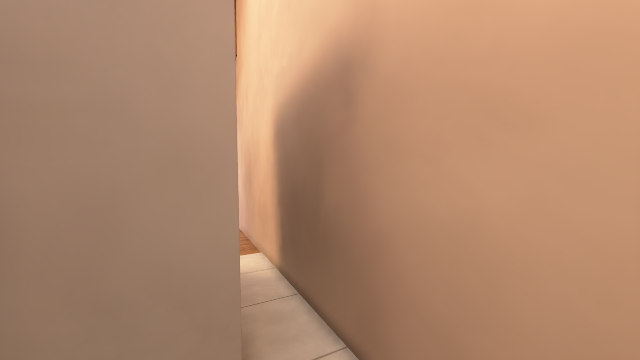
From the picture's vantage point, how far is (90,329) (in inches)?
13.43

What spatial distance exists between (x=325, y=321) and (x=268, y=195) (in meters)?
0.677

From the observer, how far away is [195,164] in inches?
16.17

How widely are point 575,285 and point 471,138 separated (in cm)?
15.8

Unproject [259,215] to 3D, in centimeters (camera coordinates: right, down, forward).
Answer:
(-35.5, 20.9, 136.5)

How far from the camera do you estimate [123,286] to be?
36.0 centimetres

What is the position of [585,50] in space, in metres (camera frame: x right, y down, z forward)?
(0.212, -0.103, 0.185)

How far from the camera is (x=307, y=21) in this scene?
685mm

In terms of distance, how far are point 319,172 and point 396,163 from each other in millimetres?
284

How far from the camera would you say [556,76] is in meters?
0.201

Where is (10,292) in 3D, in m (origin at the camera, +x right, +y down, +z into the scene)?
(-0.411, 0.149, 0.309)

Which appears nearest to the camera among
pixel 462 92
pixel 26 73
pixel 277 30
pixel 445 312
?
pixel 462 92

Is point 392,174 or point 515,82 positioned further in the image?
point 392,174

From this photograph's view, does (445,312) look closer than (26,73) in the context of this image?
Yes

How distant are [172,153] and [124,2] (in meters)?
0.252

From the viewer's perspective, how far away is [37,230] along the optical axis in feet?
1.057

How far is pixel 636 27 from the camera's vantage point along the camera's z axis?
16.3 centimetres

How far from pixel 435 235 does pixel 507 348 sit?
12.8 centimetres

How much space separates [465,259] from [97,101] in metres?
0.563

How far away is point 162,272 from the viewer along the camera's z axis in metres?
0.382

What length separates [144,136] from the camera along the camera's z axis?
380 mm

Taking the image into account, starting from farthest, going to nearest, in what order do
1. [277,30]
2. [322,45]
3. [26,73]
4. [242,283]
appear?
1. [277,30]
2. [242,283]
3. [322,45]
4. [26,73]

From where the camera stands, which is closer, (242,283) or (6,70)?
(6,70)
